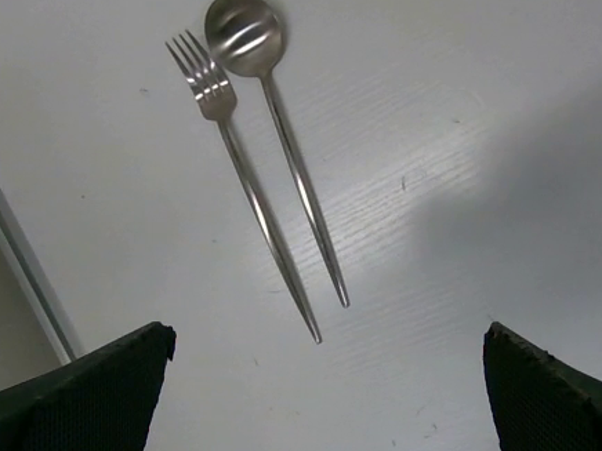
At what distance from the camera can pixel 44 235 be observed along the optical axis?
441 millimetres

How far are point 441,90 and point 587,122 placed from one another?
86 millimetres

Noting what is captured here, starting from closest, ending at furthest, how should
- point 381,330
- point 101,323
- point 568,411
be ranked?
point 568,411 < point 381,330 < point 101,323

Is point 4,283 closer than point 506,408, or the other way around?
point 506,408

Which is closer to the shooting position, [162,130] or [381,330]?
[381,330]

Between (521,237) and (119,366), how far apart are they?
0.27m

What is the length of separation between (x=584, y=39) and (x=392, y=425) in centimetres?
26.9

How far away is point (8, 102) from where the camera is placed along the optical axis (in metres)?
0.44

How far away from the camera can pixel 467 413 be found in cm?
34.4

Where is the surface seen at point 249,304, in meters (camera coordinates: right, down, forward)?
(-0.036, 0.057, 0.389)

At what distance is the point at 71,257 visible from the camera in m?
0.43

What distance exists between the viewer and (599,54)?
297 millimetres

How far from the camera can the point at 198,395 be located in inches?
16.22

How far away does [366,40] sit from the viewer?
342 mm

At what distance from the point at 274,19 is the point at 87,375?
292 millimetres

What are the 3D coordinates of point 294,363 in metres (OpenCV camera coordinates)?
(-0.004, 0.098, 0.382)

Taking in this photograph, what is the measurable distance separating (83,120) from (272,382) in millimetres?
237

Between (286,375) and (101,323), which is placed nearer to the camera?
(286,375)

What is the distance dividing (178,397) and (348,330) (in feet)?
0.49

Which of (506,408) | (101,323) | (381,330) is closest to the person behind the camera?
(506,408)

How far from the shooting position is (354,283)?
0.36 m

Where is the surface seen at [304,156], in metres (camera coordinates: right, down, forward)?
(0.003, -0.045, 0.364)

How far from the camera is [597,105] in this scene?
300 millimetres
